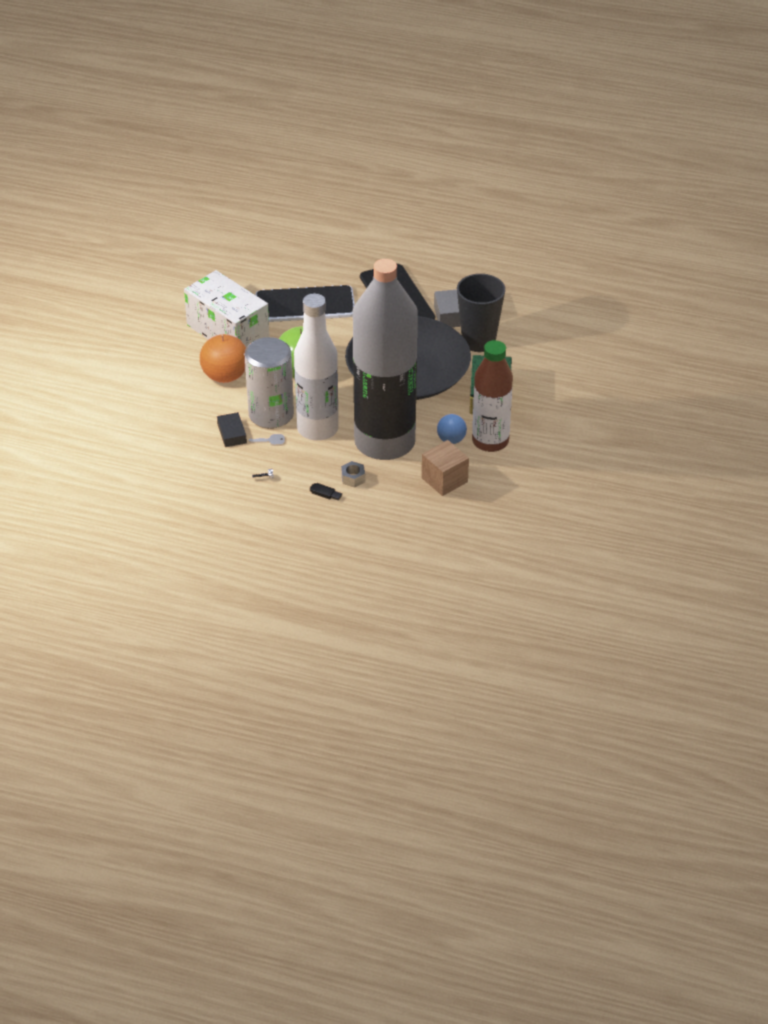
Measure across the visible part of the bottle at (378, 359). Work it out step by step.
Physical size ≈ 8.6 cm
Edges: (353, 359), (416, 359)
Size in the image = 416 - 353 = 63 px
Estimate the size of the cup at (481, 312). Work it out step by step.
Physical size ≈ 11.6 cm
Edges: (481, 273), (481, 351)
Size in the image = 351 - 273 = 78 px
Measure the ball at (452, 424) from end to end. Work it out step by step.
Physical size ≈ 4.1 cm
Edges: (452, 414), (452, 443)
Size in the image = 443 - 414 = 29 px
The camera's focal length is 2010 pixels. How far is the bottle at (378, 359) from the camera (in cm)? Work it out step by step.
Depth = focal length × physical size / size in the image = 2010 × 8.6 / 63 = 274.4 cm
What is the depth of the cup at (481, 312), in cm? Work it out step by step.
Depth = focal length × physical size / size in the image = 2010 × 11.6 / 78 = 298.9 cm
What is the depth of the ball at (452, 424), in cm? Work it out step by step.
Depth = focal length × physical size / size in the image = 2010 × 4.1 / 29 = 284.2 cm
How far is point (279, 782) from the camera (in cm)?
243.9
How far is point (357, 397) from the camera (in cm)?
279.4
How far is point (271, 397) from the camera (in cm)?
284.7
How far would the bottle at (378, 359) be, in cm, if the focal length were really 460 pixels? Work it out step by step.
Depth = focal length × physical size / size in the image = 460 × 8.6 / 63 = 62.8 cm
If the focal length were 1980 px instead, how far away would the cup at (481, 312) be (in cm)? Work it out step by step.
Depth = focal length × physical size / size in the image = 1980 × 11.6 / 78 = 294.5 cm
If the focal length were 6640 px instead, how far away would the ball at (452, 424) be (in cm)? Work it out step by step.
Depth = focal length × physical size / size in the image = 6640 × 4.1 / 29 = 938.8 cm
